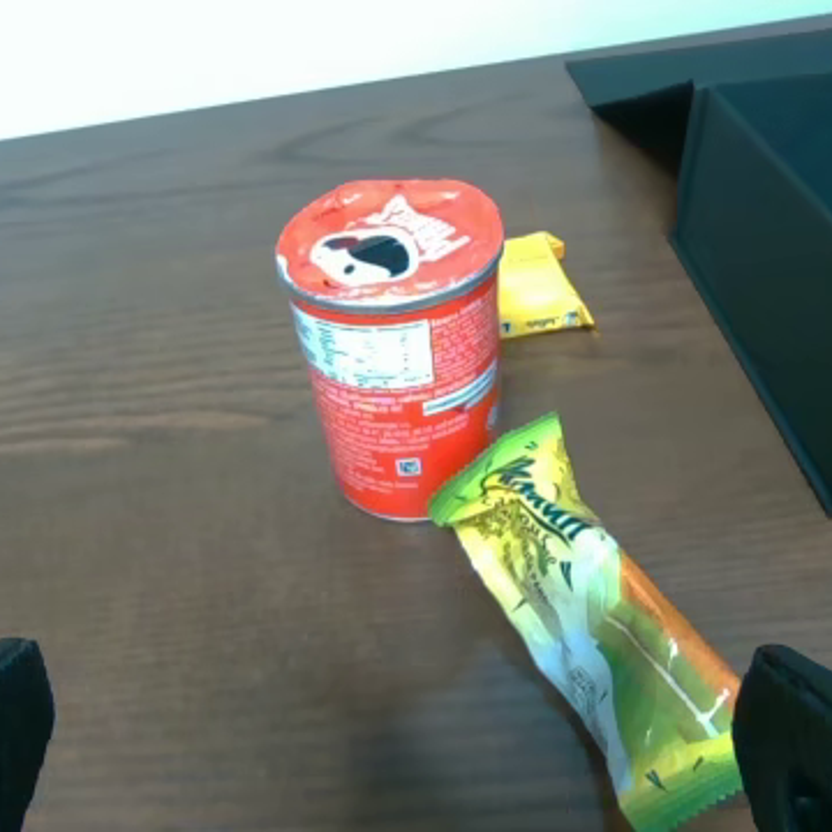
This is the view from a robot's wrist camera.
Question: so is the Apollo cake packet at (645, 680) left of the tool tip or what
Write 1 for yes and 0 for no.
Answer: 0

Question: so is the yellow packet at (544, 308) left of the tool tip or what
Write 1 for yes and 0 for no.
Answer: 0

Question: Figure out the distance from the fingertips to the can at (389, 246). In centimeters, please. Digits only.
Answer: 15.4

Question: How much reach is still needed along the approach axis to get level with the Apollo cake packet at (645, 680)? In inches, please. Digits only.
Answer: 2.9

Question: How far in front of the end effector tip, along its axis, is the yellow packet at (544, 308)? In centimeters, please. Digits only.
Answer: 25.2

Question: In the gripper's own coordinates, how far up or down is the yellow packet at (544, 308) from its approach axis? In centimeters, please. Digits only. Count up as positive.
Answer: -3.2

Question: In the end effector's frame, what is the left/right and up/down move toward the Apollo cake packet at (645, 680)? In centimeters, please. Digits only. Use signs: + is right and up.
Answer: [6.9, -7.6]

